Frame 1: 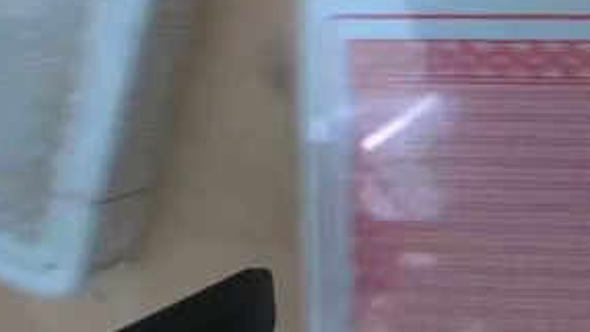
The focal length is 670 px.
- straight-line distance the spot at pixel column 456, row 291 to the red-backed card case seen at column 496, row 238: 1.2 cm
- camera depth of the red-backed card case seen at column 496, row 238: 10.9 cm
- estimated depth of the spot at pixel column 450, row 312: 11.4 cm
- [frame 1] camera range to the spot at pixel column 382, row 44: 11.0 cm
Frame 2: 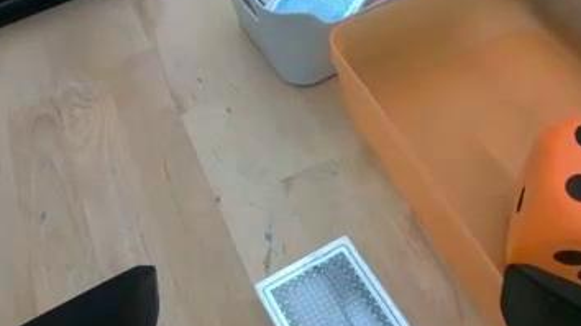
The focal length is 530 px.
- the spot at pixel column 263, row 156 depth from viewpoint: 39.9 cm
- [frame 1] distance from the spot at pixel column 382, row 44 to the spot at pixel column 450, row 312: 4.7 cm
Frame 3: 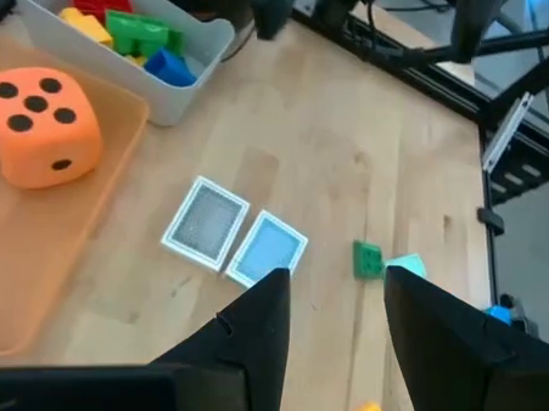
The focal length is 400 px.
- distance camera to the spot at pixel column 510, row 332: 6.4 cm
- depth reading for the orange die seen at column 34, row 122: 33.1 cm
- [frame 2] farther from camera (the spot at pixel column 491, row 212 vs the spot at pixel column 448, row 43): the spot at pixel column 448, row 43
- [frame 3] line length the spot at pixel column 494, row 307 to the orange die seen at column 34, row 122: 57.4 cm
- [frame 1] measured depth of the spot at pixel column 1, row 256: 13.8 cm
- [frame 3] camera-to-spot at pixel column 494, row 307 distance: 52.3 cm
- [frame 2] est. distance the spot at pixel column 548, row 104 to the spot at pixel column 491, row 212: 10.3 cm
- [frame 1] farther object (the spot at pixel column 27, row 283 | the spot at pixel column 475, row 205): the spot at pixel column 27, row 283
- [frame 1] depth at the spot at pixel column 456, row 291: 11.3 cm
